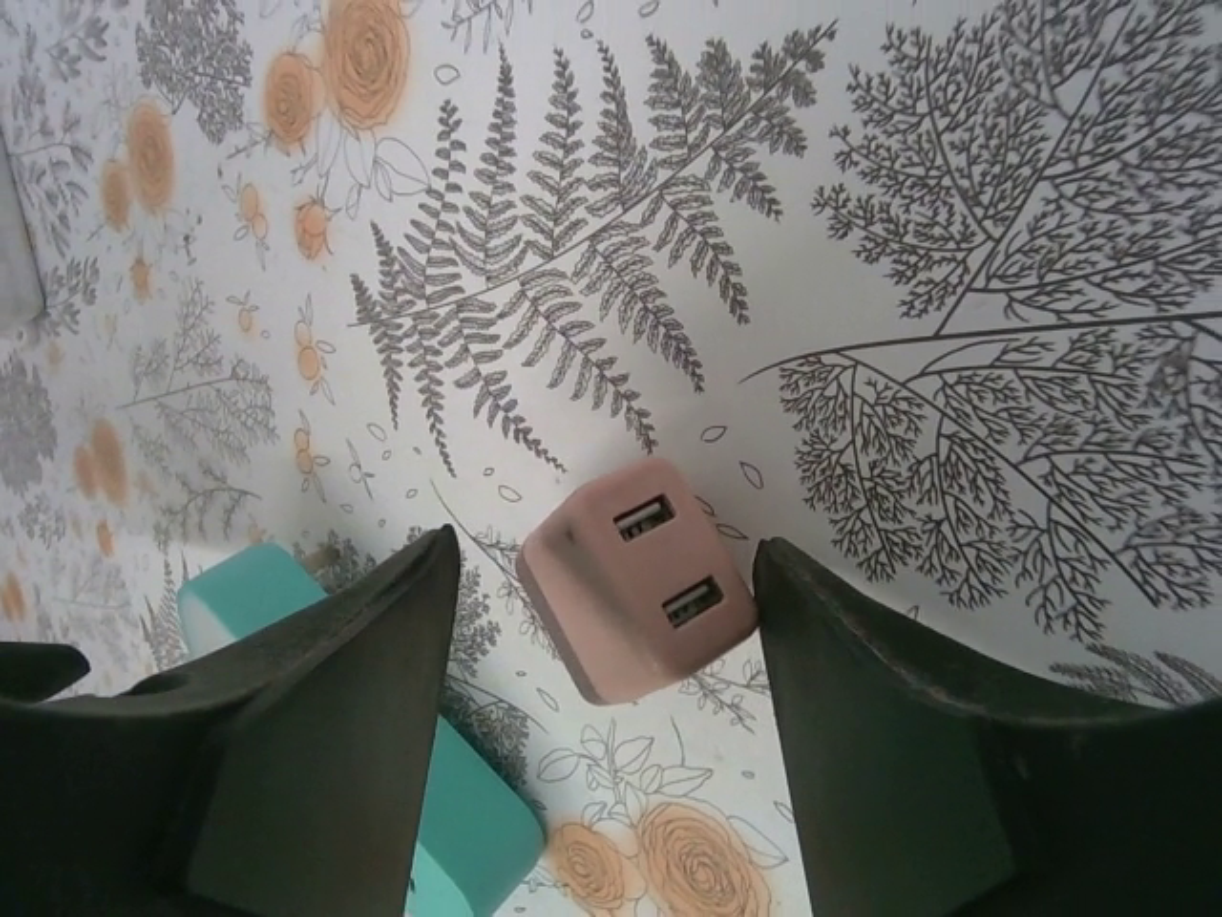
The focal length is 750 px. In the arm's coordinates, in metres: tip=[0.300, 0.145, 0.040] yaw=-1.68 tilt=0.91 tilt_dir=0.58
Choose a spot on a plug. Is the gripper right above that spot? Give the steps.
Plug: at (631, 577)
Spot straight below the gripper: (606, 552)
Error right in the picture ≈ 0.009 m
Error up in the picture ≈ -0.003 m
Picture right, in the arm's axes = (cos(yaw), sin(yaw)) = (cos(-1.68), sin(-1.68)) = (-0.109, -0.994)
Picture up, in the arm's axes = (-sin(yaw), cos(yaw)) = (0.994, -0.109)
Move = error right · picture right + error up · picture up = 0.009 · (-0.109, -0.994) + (-0.003) · (0.994, -0.109) = (-0.004, -0.009) m
Target = tip + move = (0.300, 0.145) + (-0.004, -0.009) = (0.296, 0.136) m
Distance to move = √((-0.004)² + (-0.009)²) = 0.010 m
Lined up (within 0.02 m)? 0.010 < 0.02, so yes
